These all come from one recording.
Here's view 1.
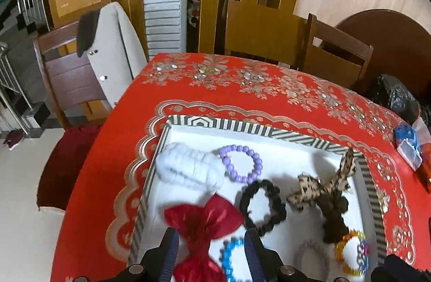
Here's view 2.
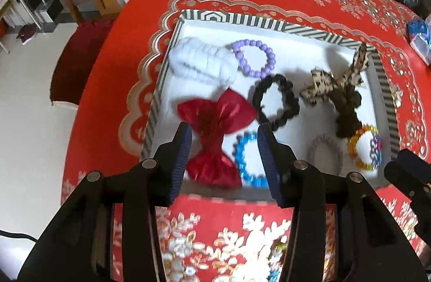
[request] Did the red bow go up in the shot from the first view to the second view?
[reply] yes
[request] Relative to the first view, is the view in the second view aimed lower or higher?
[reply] lower
